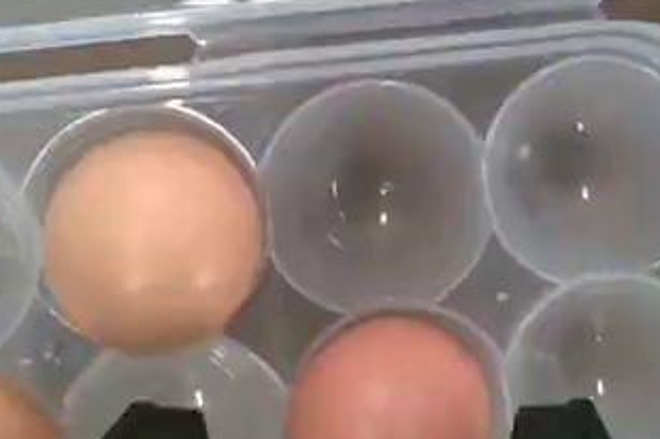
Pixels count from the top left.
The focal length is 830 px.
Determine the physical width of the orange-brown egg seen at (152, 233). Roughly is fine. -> 4 cm.
